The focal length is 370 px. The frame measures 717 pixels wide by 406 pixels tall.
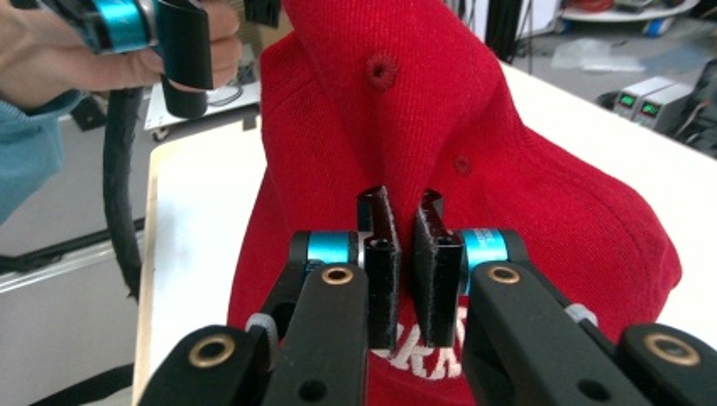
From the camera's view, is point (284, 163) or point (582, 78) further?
point (582, 78)

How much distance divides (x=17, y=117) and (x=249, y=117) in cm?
37.1

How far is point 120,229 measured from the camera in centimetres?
32.0

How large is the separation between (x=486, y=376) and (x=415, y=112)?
0.211ft

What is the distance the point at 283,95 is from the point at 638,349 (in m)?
0.116

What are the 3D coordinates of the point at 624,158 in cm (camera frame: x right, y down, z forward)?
(28.4, -4.7, 38.8)

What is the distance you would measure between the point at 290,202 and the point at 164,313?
0.239 m

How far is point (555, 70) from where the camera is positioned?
2151 millimetres

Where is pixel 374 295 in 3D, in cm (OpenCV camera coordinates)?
(0.4, 2.1, 8.2)

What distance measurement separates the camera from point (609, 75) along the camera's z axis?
202.4cm

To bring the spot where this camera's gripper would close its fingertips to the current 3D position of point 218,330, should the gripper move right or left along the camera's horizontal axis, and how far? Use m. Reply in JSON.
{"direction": "left", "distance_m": 0.030}

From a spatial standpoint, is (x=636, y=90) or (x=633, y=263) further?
(x=636, y=90)

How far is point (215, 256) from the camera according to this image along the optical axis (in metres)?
0.344

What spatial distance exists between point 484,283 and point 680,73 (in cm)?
260.9

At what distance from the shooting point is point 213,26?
18.1 cm

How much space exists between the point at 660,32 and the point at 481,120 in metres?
3.159

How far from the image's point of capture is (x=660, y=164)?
375 millimetres

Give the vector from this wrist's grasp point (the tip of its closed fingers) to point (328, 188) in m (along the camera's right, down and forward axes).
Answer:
(-0.019, -0.011, 0.012)

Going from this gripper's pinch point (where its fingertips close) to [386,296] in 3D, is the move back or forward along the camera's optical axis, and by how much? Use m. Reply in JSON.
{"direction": "back", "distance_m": 0.030}

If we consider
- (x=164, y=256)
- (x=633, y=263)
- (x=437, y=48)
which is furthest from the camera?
(x=164, y=256)

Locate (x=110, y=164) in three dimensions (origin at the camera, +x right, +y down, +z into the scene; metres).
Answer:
(-0.187, -0.028, 0.277)

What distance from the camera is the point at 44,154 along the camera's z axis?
0.699 ft

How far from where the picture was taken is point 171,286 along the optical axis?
12.80 inches

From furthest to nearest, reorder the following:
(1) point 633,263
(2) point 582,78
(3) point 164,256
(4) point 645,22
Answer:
(4) point 645,22 → (2) point 582,78 → (3) point 164,256 → (1) point 633,263

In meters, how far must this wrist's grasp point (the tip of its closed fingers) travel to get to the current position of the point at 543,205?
0.062

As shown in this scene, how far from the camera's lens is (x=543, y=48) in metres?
2.410
